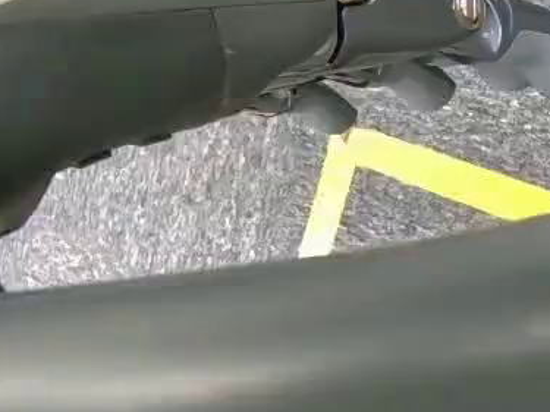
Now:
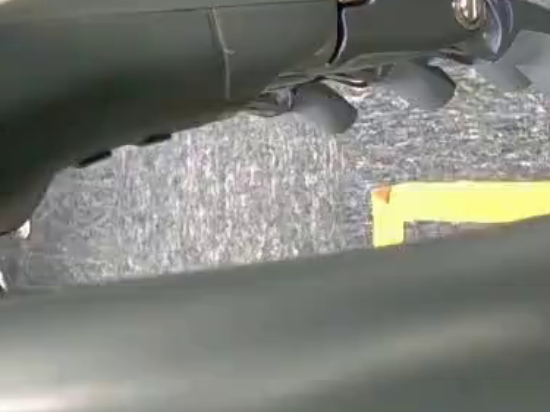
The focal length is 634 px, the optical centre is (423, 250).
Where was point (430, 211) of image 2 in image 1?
[383, 164]
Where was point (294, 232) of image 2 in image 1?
[245, 139]
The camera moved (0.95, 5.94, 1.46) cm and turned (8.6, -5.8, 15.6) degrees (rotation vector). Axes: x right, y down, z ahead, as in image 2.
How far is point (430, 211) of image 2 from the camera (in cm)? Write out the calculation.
In image 1: (383, 164)
Lens distortion: small
Without the rotation = (383, 164) rotated by (-8.6, 5.8, -15.6) degrees = (438, 264)
Parallax in y = 264 - 211 = 53 px
Pixels from centre = 264 - 250 = 14 px
Depth = (focal length × move down - pixels from centre × move ahead) / parallax = (634 × 5.94 - 14 × 1.46) / 53 = (3765.96 - 20.44) / 53 = 3745.52 / 53 = 70.7 cm
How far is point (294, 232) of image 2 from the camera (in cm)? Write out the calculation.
In image 1: (245, 139)
Lens distortion: small
Without the rotation = (245, 139) rotated by (-8.6, 5.8, -15.6) degrees = (304, 277)
Parallax in y = 277 - 232 = 45 px
Pixels from centre = 277 - 250 = 27 px
Depth = (focal length × move down - pixels from centre × move ahead) / parallax = (634 × 5.94 - 27 × 1.46) / 45 = (3765.96 - 39.42) / 45 = 3726.54 / 45 = 82.8 cm
